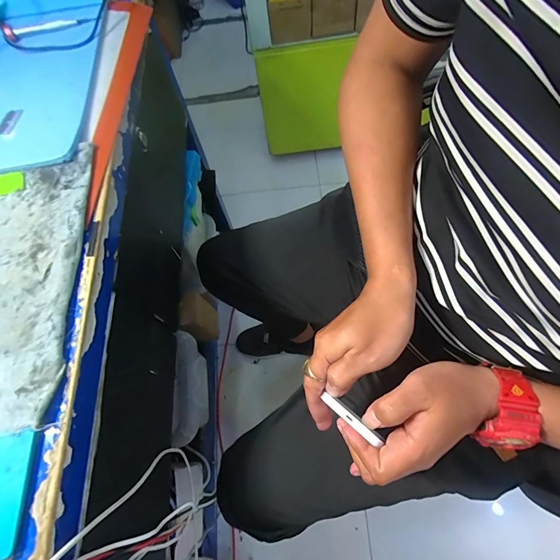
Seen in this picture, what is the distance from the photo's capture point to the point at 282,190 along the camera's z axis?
1.390 metres

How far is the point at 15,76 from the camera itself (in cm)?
42.2

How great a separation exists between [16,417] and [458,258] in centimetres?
38.0

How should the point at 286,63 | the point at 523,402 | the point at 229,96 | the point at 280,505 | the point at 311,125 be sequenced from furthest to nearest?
the point at 229,96, the point at 311,125, the point at 286,63, the point at 280,505, the point at 523,402

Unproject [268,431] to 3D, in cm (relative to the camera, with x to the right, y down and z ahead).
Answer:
(-1.5, 20.2, 44.9)

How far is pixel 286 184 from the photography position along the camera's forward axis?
1391 millimetres

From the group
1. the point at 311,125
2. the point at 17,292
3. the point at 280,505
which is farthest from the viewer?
the point at 311,125

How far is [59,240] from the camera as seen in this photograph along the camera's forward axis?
1.046 feet

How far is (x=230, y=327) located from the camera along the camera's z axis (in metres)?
1.076

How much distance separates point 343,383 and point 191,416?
506 mm

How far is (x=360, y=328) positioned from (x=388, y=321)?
2.5cm

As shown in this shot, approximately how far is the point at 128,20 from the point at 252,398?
987 mm

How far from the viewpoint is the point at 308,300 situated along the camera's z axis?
1.858 ft

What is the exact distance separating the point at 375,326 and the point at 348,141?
19.0 cm

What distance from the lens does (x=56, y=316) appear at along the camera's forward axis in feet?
0.940

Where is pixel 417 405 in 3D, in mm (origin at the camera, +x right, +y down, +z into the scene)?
(107, 98, 262)

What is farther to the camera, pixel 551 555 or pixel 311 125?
pixel 311 125

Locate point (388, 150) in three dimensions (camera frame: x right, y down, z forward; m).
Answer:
(0.104, -0.125, 0.324)

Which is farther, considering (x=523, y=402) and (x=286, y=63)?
(x=286, y=63)

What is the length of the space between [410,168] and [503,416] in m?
0.237

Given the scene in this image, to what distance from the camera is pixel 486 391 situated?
0.921 feet

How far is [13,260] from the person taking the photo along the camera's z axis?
12.47 inches

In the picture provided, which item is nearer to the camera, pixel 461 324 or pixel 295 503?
pixel 461 324
